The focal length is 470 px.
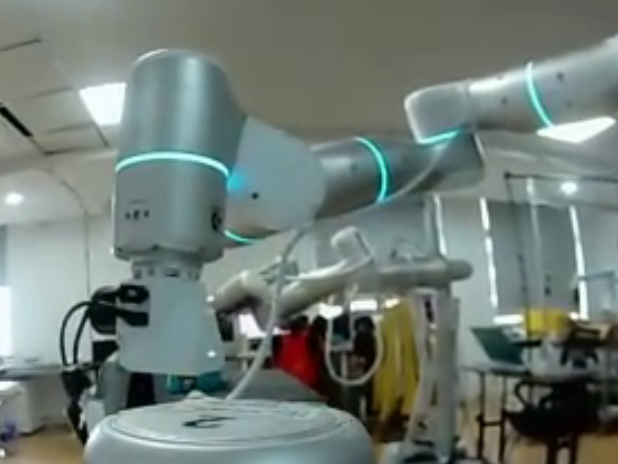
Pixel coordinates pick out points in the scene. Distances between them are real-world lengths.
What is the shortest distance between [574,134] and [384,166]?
14.037 feet

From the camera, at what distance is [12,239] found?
452.6cm

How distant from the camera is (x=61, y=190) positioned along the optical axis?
4209mm

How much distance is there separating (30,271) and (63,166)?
5.171 feet

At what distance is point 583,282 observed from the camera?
4.606 metres

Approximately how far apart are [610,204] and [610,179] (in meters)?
0.371

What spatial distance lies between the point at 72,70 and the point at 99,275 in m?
2.791

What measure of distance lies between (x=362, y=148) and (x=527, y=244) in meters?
4.566

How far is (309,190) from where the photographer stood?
0.474 meters

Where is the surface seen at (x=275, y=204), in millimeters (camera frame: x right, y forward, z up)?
(-32, 458, 27)

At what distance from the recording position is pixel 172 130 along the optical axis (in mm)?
368

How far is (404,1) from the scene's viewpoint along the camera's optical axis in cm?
235.9

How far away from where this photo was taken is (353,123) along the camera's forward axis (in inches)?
156.51

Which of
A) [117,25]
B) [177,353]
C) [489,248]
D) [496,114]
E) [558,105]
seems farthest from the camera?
[489,248]

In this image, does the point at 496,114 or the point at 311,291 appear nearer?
the point at 496,114

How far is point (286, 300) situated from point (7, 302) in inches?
169.62

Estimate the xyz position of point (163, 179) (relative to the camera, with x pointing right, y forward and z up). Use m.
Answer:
(-0.111, 0.359, 0.044)

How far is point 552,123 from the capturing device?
588mm

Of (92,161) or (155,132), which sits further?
(92,161)

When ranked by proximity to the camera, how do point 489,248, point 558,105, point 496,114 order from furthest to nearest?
point 489,248 → point 496,114 → point 558,105

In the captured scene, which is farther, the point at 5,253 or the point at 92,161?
the point at 5,253

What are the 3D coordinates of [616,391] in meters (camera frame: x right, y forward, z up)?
(3.122, 3.785, -1.315)

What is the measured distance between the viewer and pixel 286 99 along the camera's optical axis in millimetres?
3463
